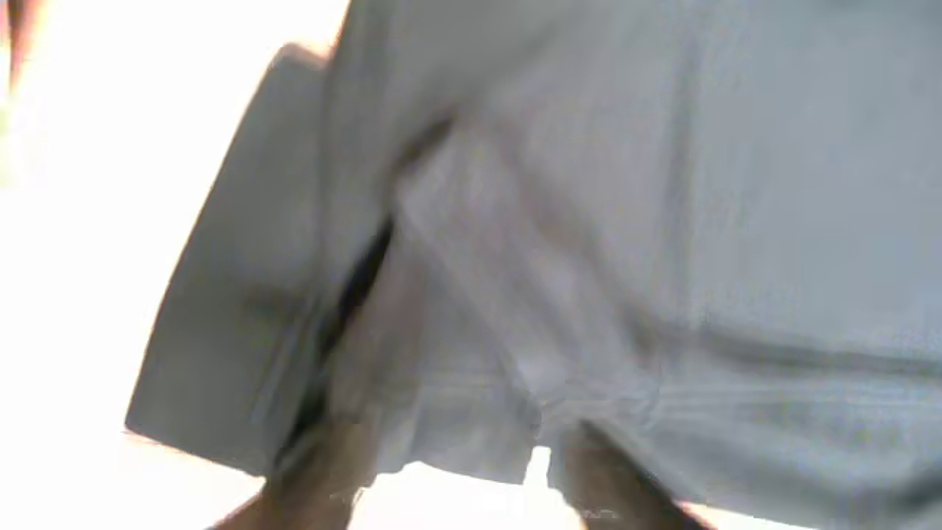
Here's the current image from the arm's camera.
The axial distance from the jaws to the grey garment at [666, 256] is 14.6 centimetres.
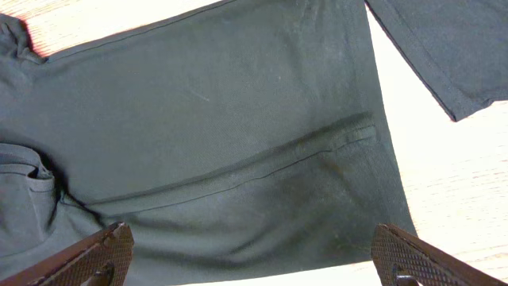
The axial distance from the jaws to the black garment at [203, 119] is 20.3 centimetres.
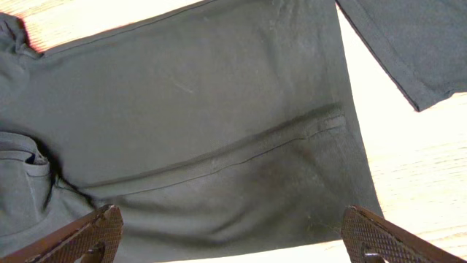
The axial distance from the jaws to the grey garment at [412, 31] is 19.4 centimetres.
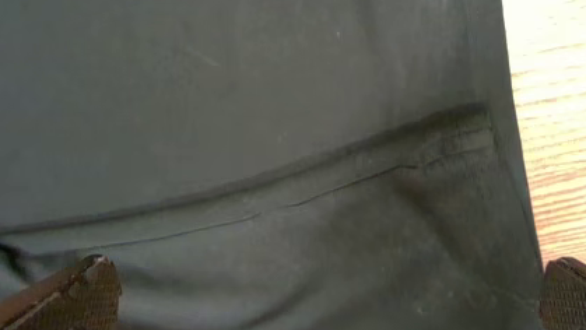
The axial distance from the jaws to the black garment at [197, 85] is 20.4 centimetres.
